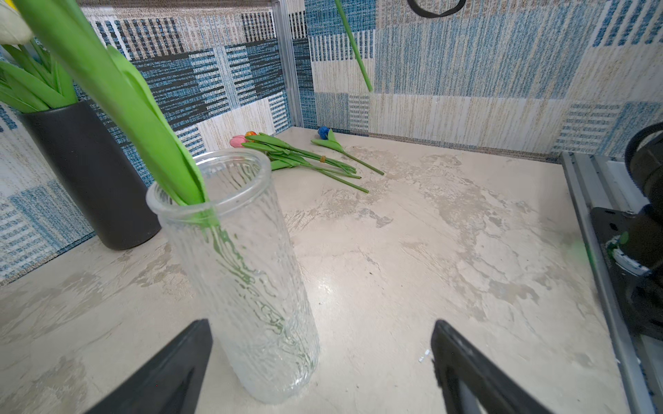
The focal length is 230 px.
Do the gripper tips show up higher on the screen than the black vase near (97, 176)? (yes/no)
No.

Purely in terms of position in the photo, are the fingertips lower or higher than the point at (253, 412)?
Higher.

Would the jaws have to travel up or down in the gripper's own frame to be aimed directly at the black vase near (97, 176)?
Down.

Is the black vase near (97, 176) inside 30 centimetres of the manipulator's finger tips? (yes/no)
No.

